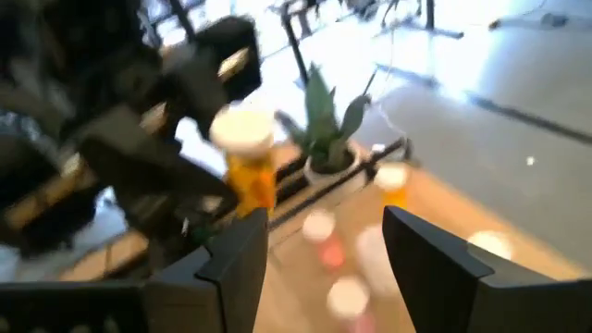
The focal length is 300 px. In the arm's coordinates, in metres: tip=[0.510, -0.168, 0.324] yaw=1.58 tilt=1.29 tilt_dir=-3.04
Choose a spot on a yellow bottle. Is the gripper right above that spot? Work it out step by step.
Yellow bottle: pixel (391, 177)
Spot straight below the gripper: below the image
Offset right in the image: about 0.040 m
Offset up in the image: about 0.138 m
Image right, in the arm's axes = (cos(yaw), sin(yaw)) = (cos(1.58), sin(1.58)) = (-0.009, 1.000)
Image up, in the arm's axes = (-sin(yaw), cos(yaw)) = (-1.000, -0.009)
Move = offset right * image right + offset up * image up = 0.040 * (-0.009, 1.000) + 0.138 * (-1.000, -0.009) = (-0.138, 0.039) m
Target = tip + move = (0.510, -0.168) + (-0.138, 0.039) = (0.372, -0.129) m
Distance to move = sqrt((-0.138)^2 + 0.039^2) = 0.143 m
Lined up (within 0.02 m)? 0.143 >= 0.02, so no
